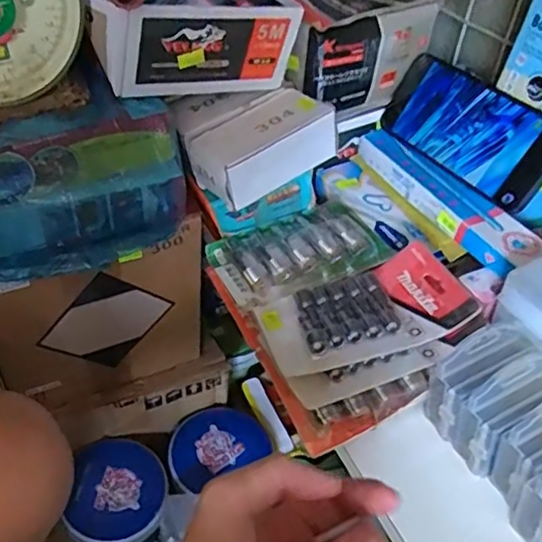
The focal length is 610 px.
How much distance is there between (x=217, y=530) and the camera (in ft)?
0.865

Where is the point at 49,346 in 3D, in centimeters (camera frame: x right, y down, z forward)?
(-21.2, 7.2, 55.5)

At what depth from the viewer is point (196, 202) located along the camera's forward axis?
1.764 feet

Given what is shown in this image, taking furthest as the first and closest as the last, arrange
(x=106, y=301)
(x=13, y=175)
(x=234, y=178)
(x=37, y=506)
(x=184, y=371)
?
(x=184, y=371)
(x=106, y=301)
(x=234, y=178)
(x=13, y=175)
(x=37, y=506)

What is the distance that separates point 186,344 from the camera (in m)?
0.654

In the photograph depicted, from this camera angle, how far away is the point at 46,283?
502mm

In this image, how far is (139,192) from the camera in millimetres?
488

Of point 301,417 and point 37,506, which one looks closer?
point 37,506

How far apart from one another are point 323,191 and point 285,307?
6.58 inches

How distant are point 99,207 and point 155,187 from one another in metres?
0.050

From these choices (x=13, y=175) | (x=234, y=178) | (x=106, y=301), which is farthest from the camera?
(x=106, y=301)

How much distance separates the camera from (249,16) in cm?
48.2

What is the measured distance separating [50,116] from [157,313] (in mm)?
221

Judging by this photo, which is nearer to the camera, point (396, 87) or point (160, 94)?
point (160, 94)

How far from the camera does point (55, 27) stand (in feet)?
1.482

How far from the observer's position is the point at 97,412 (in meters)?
0.624

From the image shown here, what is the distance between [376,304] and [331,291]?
35 mm

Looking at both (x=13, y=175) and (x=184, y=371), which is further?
(x=184, y=371)

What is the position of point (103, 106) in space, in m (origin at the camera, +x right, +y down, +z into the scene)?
(-0.136, -0.134, 0.475)

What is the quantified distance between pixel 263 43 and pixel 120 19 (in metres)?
0.122

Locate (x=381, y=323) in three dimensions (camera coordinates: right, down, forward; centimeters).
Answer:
(7.5, 3.7, 44.8)

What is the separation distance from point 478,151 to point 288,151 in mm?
159

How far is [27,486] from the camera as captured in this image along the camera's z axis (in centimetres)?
30.1
